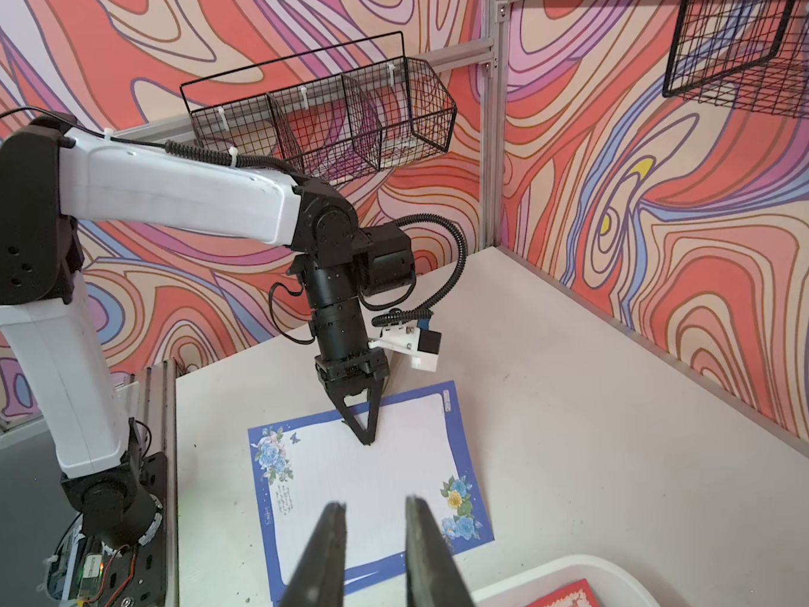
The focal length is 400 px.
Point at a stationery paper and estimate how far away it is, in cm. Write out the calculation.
Pixel: (313, 466)
Opposite edges: (259, 520), (473, 469)
Size in the image = √((473 − 259)² + (520 − 469)²) = 220 px
True size ≈ 26.6 cm
Depth = focal length × true size ÷ size in the image = 400 × 26.6 ÷ 220 = 48.4 cm
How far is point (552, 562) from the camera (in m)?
0.39
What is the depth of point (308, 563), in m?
0.07
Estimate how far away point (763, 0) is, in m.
0.39
